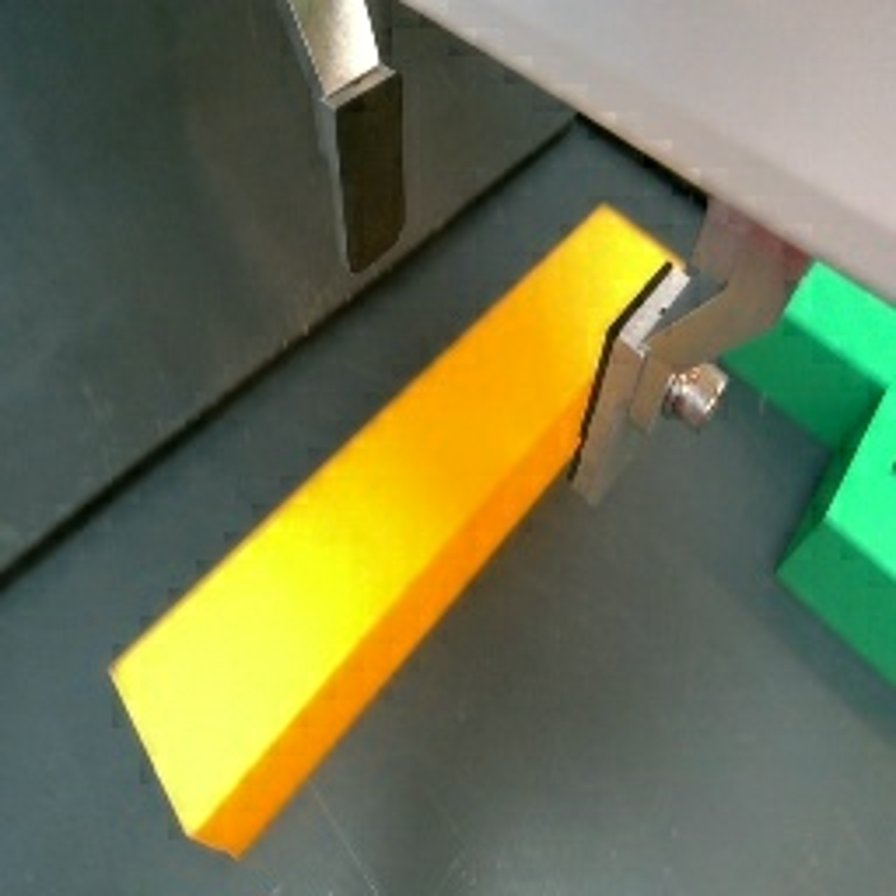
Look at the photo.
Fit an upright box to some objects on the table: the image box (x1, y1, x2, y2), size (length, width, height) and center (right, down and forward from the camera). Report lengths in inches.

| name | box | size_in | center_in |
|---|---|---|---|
| yellow rectangular block | [112, 210, 668, 854] | [7.7, 1.5, 1.4] | [0.1, 0.3, 7.0] |

